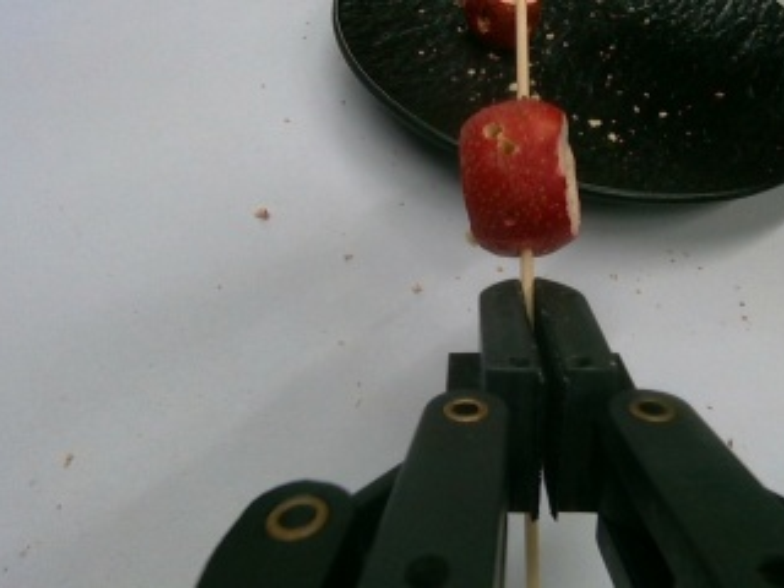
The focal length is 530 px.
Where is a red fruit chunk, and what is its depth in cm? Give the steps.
Location: (513, 148)
Edge pixels: (506, 101), (529, 249)
Size in pixels = √((529 - 506)² + (249 - 101)²) = 150 px
True size ≈ 2.4 cm
Depth = focal length × true size / size in pixels = 530 × 2.4 / 150 = 8.5 cm
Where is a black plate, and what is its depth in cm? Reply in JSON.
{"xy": [692, 82], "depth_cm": 22.7}
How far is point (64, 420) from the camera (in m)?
0.13
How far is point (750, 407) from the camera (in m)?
0.15
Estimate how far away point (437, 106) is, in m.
0.18
